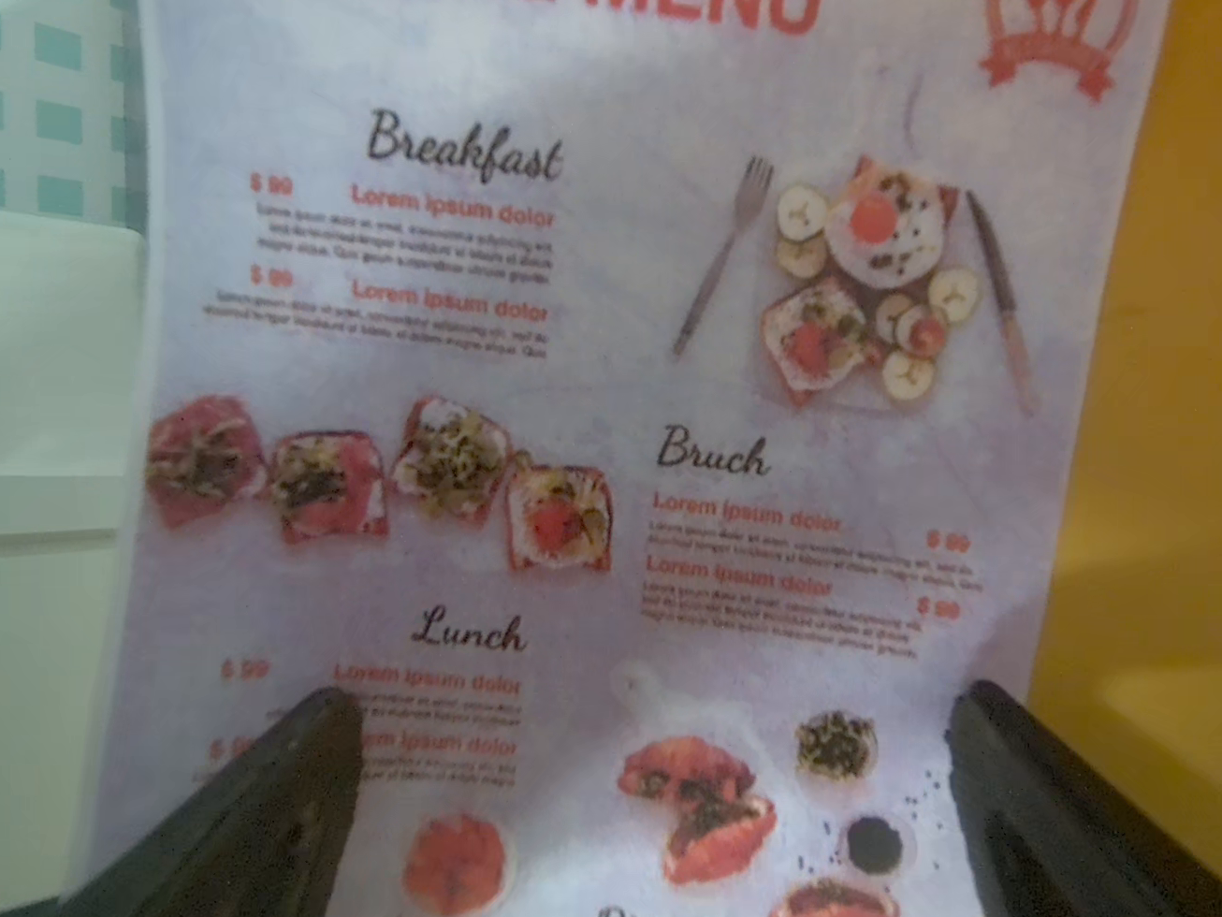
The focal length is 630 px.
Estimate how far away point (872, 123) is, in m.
0.09
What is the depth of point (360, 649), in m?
0.10
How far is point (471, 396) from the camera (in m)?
0.09
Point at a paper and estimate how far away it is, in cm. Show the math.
Location: (641, 147)
Endpoints: (148, 377), (1075, 424)
Size in the image = sqrt((1075 - 148)**2 + (424 - 377)**2) = 928 px
Physical size ~ 13.7 cm
Distance from the camera = focal length * physical size / size in the image = 630 * 13.7 / 928 = 9.3 cm
